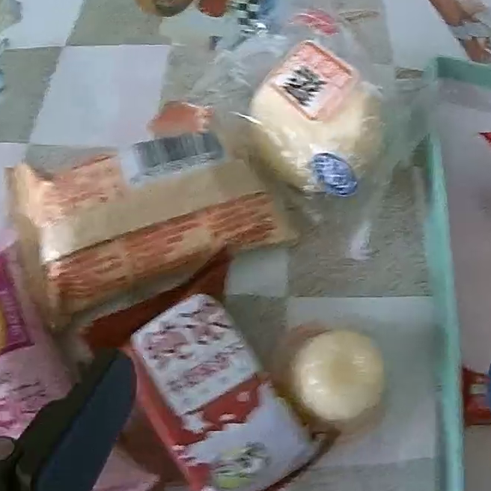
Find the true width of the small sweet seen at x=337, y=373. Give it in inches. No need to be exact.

Around 1 inch.

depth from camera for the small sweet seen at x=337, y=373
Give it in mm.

Around 133 millimetres.

